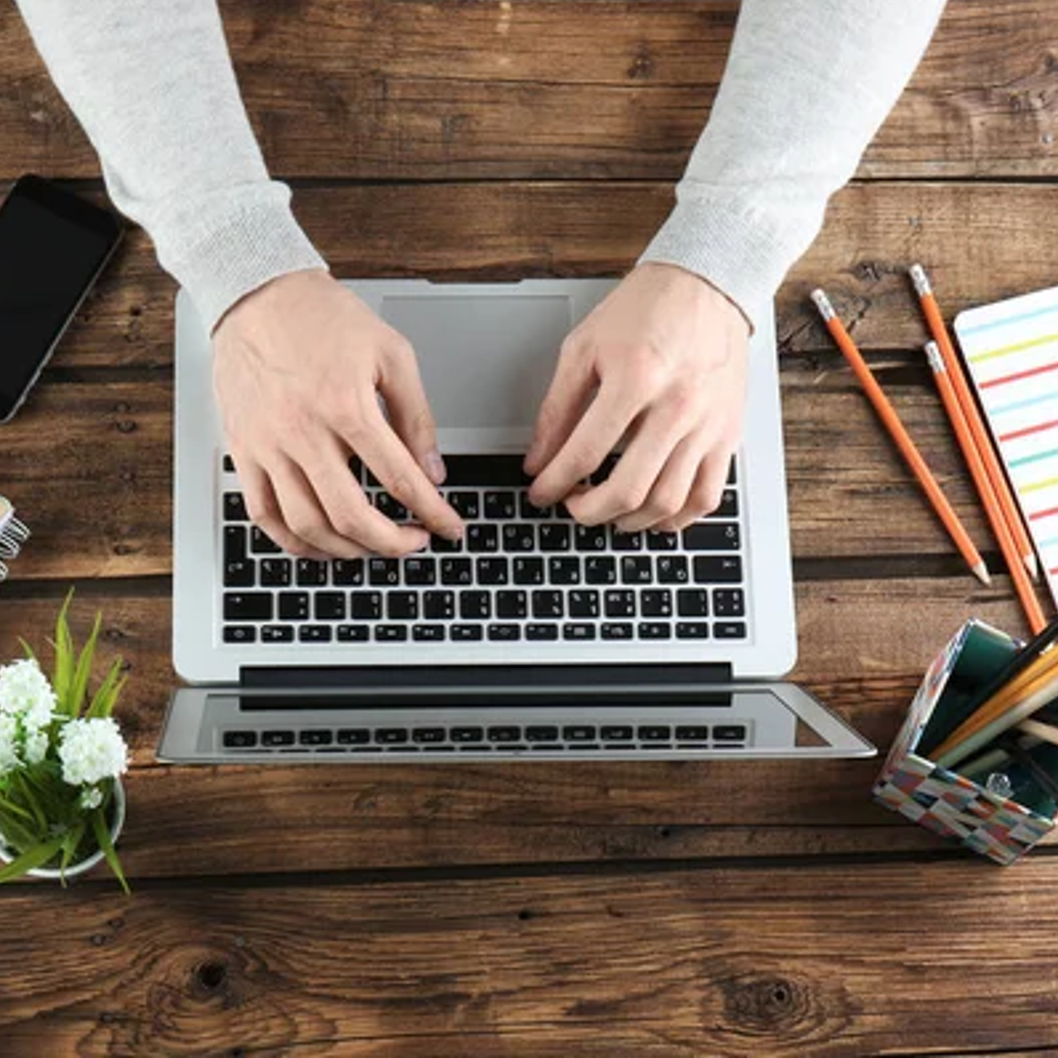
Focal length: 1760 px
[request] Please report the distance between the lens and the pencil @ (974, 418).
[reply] Approximately 94.6 cm
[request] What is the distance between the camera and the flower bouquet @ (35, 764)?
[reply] Approximately 78.7 cm
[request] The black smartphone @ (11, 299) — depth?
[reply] Approximately 94.1 cm
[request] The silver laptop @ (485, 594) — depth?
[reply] Approximately 90.1 cm
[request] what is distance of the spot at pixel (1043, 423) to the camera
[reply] Approximately 94.7 cm
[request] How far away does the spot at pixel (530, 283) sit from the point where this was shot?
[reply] Approximately 94.7 cm
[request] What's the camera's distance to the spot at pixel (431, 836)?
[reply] Approximately 91.0 cm
